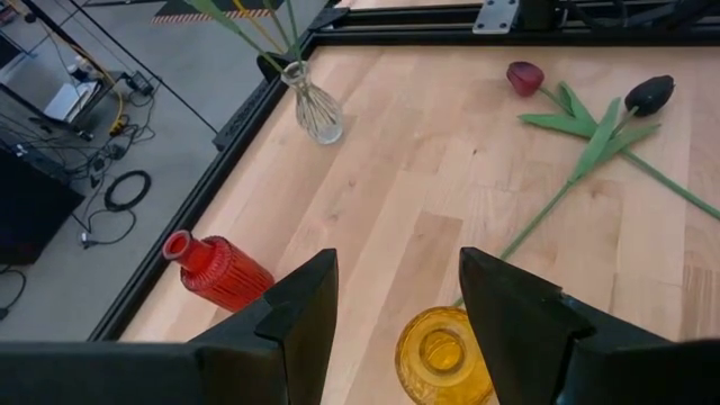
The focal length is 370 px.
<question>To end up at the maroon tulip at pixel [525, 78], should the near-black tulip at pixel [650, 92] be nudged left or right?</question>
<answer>Left</answer>
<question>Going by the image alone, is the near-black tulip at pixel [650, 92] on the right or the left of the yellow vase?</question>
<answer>Right</answer>
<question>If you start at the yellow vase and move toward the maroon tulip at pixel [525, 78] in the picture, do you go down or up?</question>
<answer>Up</answer>
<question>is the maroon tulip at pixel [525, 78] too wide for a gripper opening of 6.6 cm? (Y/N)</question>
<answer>N</answer>
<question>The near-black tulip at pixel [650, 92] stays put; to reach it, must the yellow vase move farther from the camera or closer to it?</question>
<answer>Farther</answer>
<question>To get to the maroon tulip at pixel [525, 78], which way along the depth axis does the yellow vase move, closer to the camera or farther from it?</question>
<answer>Farther</answer>
